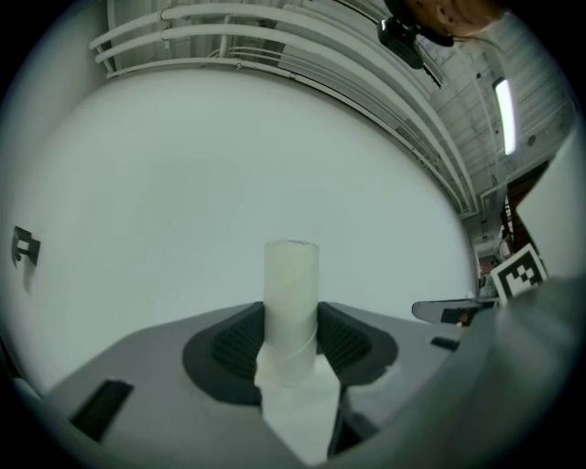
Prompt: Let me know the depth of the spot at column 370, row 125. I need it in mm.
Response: 970

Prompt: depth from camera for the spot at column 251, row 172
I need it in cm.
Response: 38.7

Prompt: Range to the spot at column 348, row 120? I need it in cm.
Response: 82.0

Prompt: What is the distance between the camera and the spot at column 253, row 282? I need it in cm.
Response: 29.9

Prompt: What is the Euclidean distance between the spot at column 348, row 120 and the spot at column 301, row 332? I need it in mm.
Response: 1245

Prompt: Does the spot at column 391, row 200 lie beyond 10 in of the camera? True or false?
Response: True

